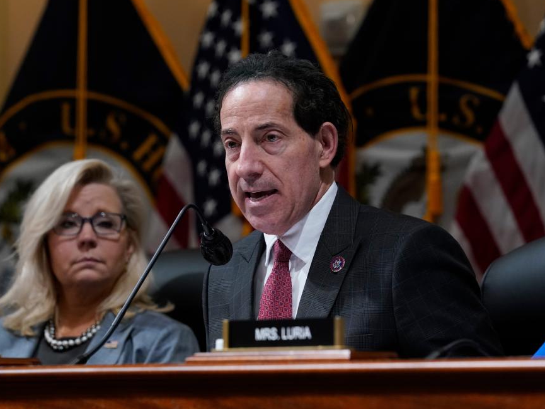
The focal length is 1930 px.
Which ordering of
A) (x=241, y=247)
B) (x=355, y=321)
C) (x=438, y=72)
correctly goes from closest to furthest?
(x=355, y=321) < (x=241, y=247) < (x=438, y=72)

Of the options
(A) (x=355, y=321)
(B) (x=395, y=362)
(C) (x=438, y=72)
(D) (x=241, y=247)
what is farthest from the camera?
(C) (x=438, y=72)

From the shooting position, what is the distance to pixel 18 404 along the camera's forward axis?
333 centimetres

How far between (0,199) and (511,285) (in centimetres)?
543

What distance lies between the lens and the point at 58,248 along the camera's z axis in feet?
23.5

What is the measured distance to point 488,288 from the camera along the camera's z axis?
5.86 m

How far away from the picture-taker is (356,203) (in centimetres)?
527

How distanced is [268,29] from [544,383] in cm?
699

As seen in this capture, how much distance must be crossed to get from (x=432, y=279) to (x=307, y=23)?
5.01m

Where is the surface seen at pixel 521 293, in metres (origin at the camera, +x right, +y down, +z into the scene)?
(0.73, 0.26, 5.63)

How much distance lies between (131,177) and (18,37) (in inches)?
49.8

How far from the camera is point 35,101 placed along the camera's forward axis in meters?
10.4

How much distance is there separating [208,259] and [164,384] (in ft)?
5.20

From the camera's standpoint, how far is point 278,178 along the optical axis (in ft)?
16.2

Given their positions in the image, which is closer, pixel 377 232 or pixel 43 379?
pixel 43 379

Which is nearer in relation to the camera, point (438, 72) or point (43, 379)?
point (43, 379)

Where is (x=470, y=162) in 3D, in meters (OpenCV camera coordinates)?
(0.97, -0.21, 9.49)

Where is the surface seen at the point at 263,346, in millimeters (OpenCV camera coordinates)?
(-16, 237, 3216)

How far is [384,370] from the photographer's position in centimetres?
288

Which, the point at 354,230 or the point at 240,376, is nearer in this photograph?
the point at 240,376

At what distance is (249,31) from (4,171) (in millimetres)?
1737

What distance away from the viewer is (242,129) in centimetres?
496

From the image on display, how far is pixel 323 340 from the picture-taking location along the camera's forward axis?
125 inches
